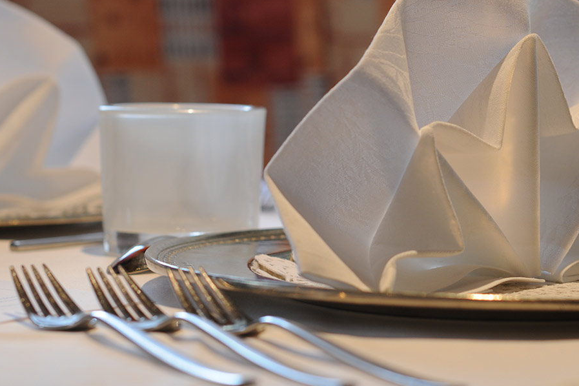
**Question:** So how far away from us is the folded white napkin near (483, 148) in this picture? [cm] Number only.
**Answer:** 51.6

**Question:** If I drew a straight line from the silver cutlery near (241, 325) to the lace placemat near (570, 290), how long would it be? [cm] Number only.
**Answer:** 13.8

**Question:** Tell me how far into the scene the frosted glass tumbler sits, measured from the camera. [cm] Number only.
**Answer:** 64.0

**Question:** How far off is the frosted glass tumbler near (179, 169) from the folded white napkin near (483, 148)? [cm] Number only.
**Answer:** 19.2

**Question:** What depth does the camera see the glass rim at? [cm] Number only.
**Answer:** 65.2

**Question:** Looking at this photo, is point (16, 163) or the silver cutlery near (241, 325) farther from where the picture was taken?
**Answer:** point (16, 163)

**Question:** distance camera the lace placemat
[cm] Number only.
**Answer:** 50.8

